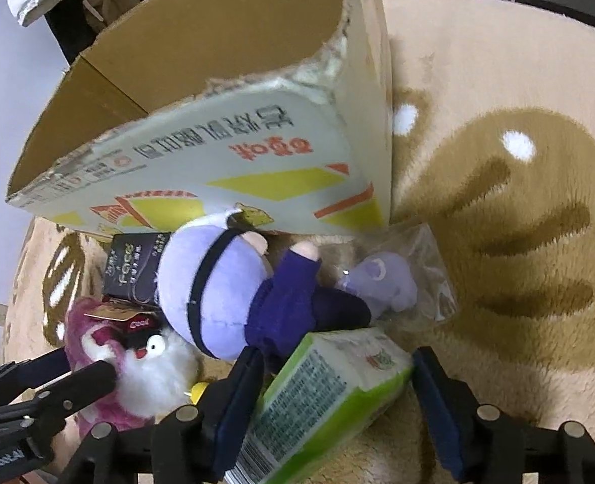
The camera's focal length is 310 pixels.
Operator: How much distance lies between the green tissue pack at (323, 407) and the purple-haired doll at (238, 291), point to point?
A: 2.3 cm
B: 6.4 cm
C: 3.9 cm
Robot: B
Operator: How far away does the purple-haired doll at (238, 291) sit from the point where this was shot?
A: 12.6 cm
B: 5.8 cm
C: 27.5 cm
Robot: A
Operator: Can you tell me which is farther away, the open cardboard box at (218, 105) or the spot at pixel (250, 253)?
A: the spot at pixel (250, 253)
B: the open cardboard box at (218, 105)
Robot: A
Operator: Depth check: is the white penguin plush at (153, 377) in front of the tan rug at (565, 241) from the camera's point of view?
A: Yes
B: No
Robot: B
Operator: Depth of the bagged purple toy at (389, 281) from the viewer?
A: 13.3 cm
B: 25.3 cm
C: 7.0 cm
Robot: A
